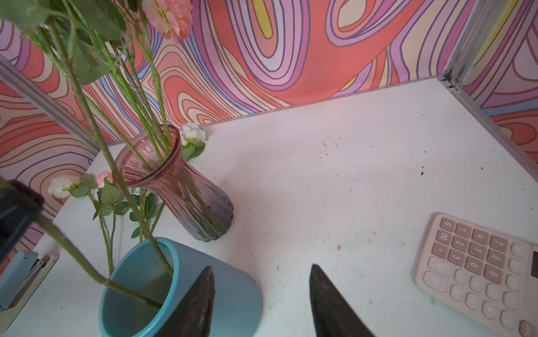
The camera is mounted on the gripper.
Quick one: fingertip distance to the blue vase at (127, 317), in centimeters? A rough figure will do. 15
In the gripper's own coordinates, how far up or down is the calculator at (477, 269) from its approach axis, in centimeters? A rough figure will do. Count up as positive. -13
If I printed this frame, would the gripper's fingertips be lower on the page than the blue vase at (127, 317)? No.
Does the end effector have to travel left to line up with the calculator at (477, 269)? No.
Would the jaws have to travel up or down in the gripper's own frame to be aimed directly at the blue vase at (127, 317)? down
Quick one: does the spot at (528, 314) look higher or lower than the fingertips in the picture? Lower.
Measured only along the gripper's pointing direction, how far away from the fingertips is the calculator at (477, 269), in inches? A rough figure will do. 4
